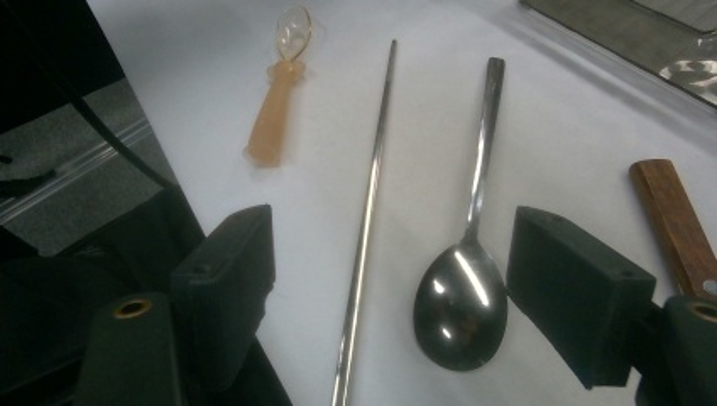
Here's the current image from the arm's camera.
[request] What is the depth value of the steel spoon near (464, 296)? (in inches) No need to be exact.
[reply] about 6 in
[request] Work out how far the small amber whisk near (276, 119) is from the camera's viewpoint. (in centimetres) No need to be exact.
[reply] about 22 cm
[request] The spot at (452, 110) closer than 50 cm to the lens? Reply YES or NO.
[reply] YES
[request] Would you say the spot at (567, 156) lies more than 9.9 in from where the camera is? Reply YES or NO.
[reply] NO
